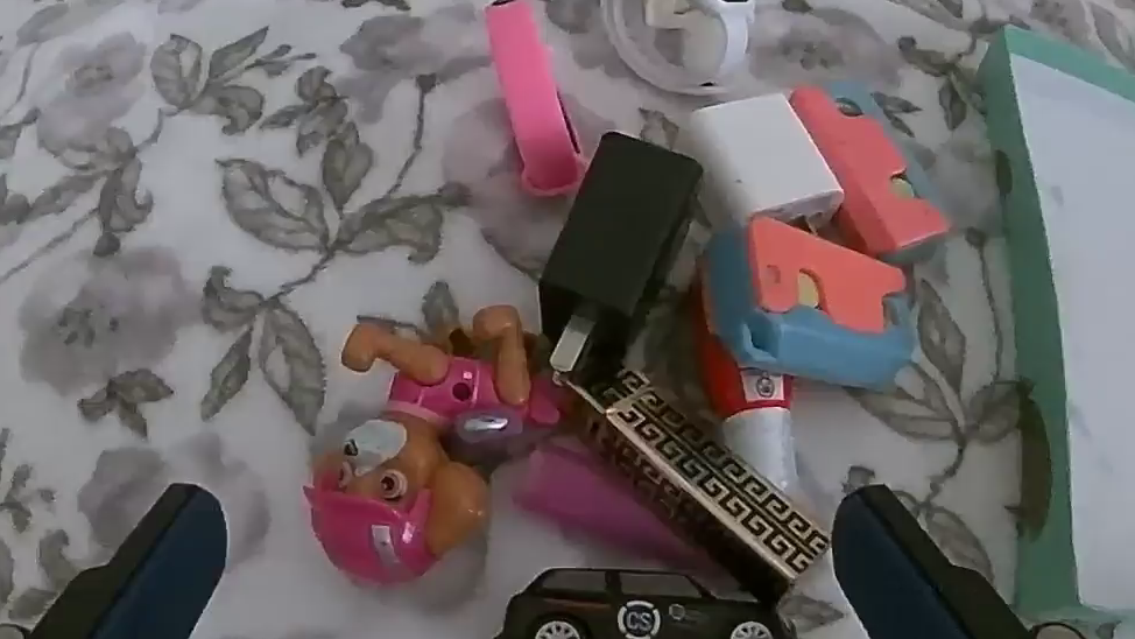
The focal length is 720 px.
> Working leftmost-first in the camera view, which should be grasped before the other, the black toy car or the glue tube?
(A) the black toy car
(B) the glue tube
(A) the black toy car
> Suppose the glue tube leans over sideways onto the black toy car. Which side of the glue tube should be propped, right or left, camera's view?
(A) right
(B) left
(B) left
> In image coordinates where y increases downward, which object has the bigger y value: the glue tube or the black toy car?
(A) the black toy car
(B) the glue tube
(A) the black toy car
